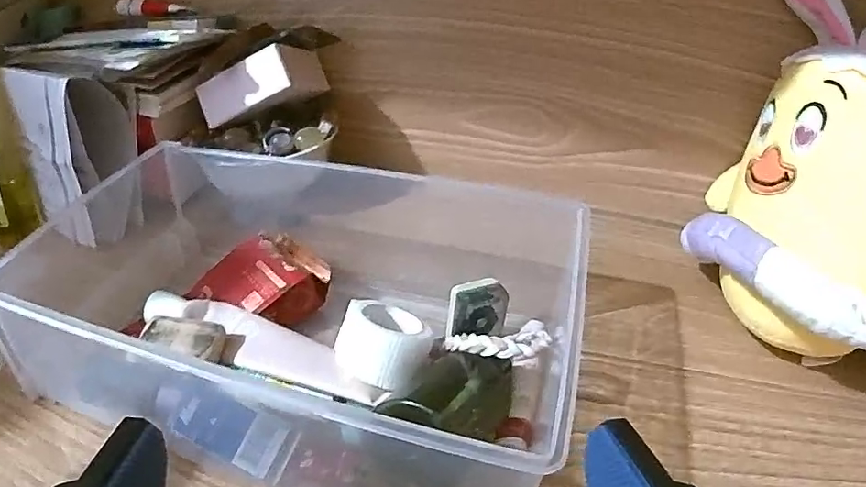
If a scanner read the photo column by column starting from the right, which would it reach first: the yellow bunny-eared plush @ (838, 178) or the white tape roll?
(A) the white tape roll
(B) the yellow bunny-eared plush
B
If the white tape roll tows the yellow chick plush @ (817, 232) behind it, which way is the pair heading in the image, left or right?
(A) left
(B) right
A
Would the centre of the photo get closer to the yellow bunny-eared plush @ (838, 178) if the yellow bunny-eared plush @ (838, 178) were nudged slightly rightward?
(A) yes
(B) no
B
